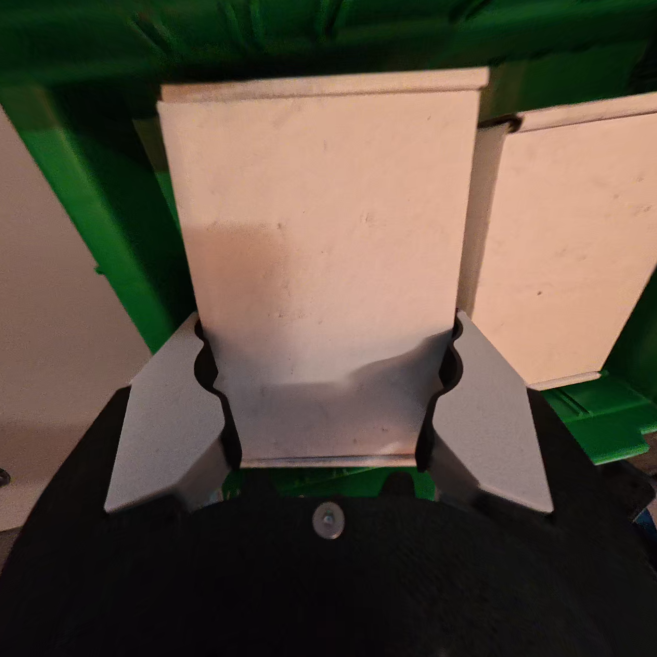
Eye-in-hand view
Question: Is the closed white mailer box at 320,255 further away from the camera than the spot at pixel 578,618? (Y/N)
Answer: Y.

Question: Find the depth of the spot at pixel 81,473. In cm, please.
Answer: Approximately 6.0 centimetres.

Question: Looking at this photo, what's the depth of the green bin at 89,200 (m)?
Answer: Approximately 0.101 metres.

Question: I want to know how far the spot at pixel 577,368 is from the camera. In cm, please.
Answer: Approximately 18.2 centimetres.

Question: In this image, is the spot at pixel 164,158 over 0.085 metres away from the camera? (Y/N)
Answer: Y.

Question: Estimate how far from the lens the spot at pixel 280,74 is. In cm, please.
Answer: Approximately 10.3 centimetres.

